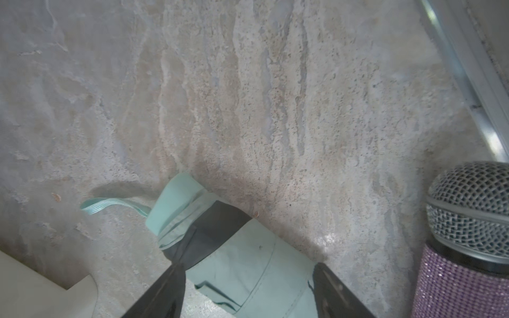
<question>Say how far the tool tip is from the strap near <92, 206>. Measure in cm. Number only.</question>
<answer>15.9</answer>
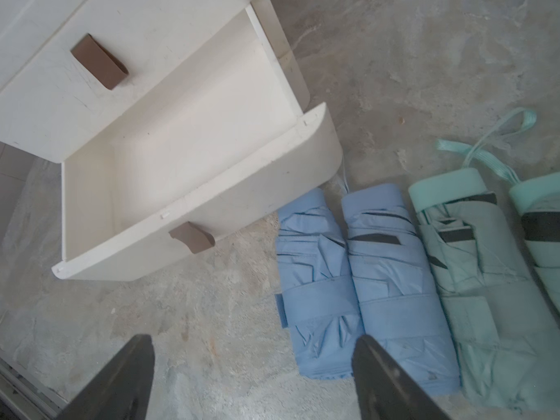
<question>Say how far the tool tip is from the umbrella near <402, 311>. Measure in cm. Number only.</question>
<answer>17.4</answer>
